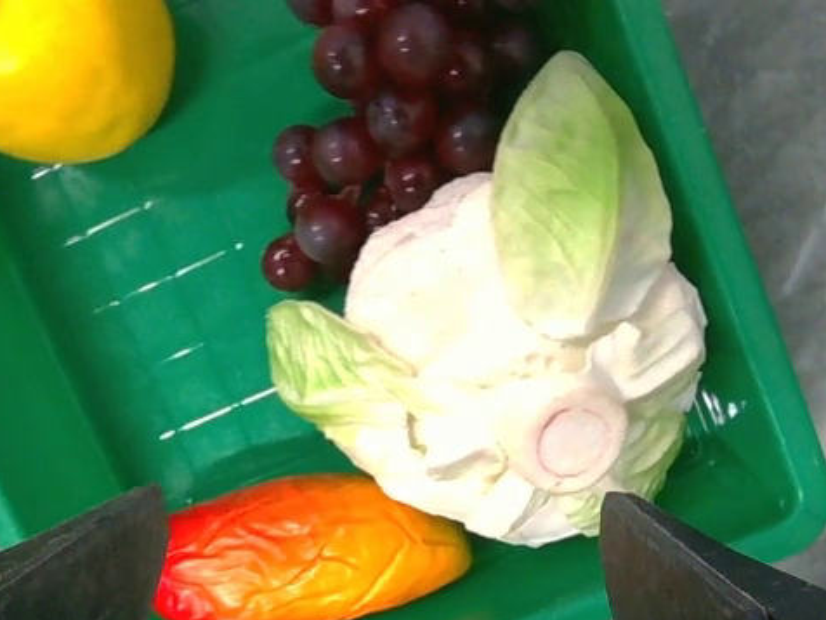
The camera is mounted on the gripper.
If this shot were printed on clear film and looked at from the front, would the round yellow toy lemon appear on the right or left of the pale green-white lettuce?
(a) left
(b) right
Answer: (a) left
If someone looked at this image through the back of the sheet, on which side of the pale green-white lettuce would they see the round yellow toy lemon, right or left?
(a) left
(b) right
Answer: (b) right
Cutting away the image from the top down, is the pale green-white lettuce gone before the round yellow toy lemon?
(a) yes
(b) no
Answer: (b) no
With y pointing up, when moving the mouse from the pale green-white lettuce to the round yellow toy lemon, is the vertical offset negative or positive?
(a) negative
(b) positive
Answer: (b) positive
